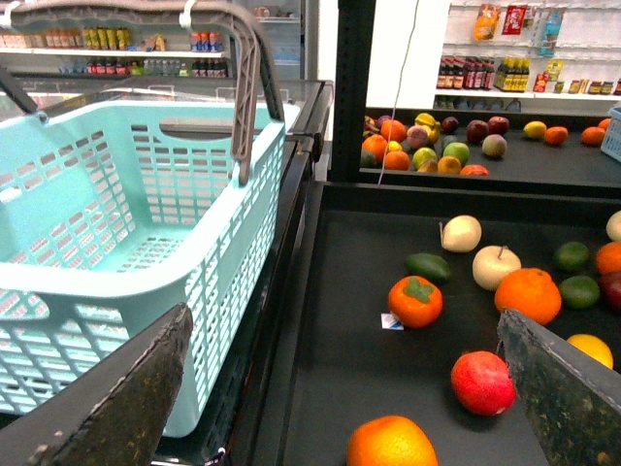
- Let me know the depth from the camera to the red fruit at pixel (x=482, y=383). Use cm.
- Somewhere near 48.5 centimeters.
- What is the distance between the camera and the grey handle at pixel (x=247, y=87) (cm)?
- 25.5 centimeters or so.
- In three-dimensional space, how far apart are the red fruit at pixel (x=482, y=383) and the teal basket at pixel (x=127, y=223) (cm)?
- About 50.7 centimeters.
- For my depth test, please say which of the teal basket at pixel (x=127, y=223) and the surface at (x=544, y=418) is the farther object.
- It's the teal basket at pixel (x=127, y=223).
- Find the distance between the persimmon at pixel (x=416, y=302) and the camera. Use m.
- Around 0.613 meters.
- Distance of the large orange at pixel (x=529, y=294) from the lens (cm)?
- Close to 61.8 centimeters.
